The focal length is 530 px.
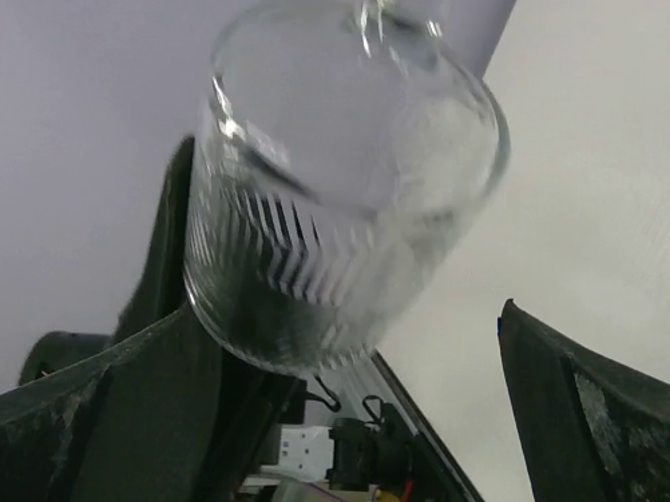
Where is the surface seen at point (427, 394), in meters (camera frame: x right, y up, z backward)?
(0.131, -0.203, -0.735)

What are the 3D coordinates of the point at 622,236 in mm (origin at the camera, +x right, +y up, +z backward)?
(288, 14, -506)

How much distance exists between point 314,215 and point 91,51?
72.0cm

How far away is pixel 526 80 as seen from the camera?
70.5cm

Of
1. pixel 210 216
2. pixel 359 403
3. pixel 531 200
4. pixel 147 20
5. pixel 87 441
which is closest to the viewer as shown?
pixel 87 441

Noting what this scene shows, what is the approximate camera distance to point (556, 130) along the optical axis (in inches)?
24.68

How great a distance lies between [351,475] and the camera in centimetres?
67.8

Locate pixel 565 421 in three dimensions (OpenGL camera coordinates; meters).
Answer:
(0.044, -0.033, -0.097)

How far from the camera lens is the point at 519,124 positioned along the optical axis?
2.277 ft

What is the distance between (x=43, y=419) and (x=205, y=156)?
0.056 metres

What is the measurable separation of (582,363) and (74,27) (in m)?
0.763

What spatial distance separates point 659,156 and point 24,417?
559 mm

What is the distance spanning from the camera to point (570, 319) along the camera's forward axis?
0.540m

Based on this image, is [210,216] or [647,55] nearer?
[210,216]

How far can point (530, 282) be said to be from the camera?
60.7cm

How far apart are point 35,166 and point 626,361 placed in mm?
758

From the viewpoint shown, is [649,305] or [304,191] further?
[649,305]

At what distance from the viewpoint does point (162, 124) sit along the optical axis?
2.481 ft

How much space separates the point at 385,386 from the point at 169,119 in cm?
51.5

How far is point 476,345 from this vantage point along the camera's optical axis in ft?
2.181

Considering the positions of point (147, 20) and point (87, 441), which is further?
point (147, 20)

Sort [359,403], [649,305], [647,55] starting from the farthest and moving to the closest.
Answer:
[359,403] > [647,55] > [649,305]

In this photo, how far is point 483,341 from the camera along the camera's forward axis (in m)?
0.656
